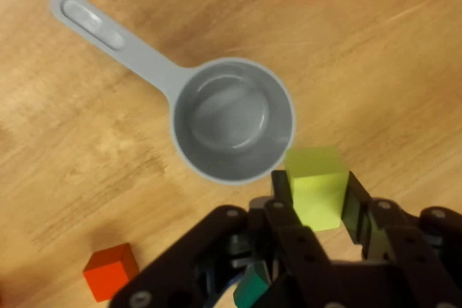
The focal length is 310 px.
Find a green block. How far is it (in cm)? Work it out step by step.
Pixel: (317, 170)
Edge pixels: (314, 148), (324, 229)
Size in pixels = √((324 − 314)² + (229 − 148)²) = 82 px
Physical size ≈ 4.2 cm
Distance from the camera = focal length × physical size / size in pixels = 310 × 4.2 / 82 = 15.9 cm
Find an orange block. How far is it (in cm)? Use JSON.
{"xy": [111, 268], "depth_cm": 26.1}
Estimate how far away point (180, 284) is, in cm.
8.5
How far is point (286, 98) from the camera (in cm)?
21.6
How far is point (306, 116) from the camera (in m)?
0.28
